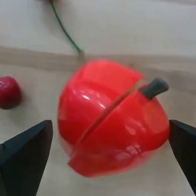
To be in line with the red apple at <113, 117>, the fingertips should slide 0.4 cm left.
